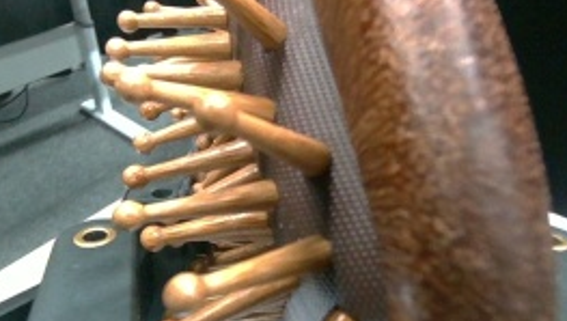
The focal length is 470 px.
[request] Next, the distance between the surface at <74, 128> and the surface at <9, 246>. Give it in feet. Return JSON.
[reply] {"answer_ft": 2.2}
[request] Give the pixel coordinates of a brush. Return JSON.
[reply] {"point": [438, 138]}
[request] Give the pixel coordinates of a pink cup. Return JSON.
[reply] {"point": null}
